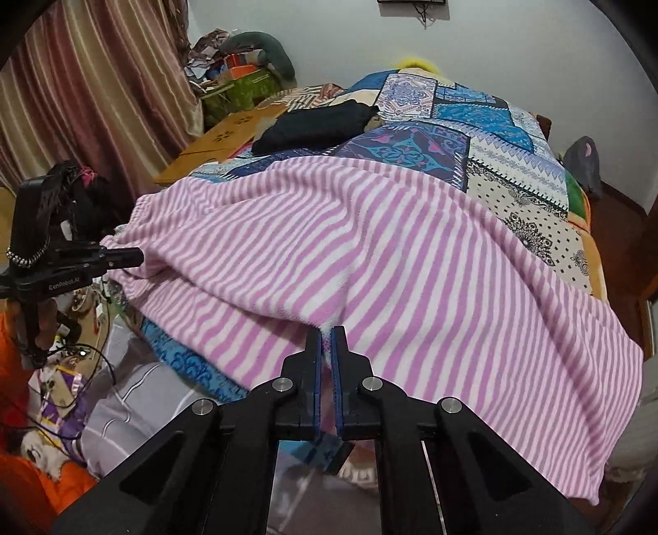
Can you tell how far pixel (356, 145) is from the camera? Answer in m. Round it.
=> About 0.37 m
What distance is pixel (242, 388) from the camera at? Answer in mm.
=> About 150 mm
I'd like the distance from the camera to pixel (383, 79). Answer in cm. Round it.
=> About 65 cm
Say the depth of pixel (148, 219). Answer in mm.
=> About 335 mm
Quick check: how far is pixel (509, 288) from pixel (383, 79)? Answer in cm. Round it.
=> About 82 cm
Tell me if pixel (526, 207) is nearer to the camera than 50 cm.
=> Yes
